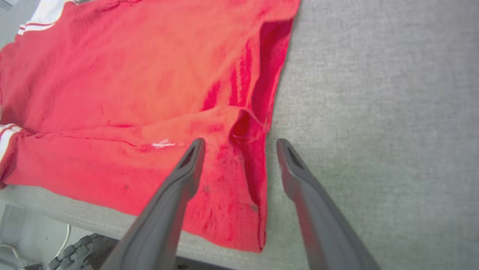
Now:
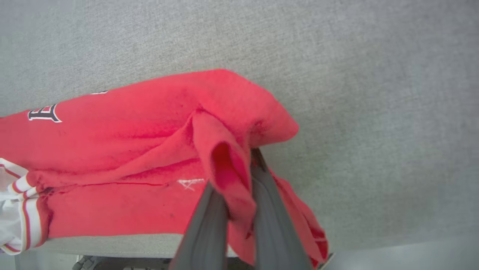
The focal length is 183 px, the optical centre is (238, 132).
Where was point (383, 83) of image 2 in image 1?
out of view
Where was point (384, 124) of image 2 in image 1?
out of view
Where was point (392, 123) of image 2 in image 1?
out of view
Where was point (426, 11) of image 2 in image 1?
out of view
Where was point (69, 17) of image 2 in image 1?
out of view
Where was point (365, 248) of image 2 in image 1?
out of view
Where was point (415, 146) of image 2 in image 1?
out of view
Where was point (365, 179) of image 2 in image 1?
out of view
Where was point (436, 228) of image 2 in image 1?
out of view
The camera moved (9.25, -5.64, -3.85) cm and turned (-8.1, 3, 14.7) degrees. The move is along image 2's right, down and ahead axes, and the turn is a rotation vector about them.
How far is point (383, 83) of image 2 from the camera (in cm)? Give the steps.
Match in image 1: out of view, so can't triangulate
Depth by eye ≈ 12.6 cm
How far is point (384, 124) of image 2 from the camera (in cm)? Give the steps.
Match in image 1: out of view, so can't triangulate
Depth by eye ≈ 12.7 cm
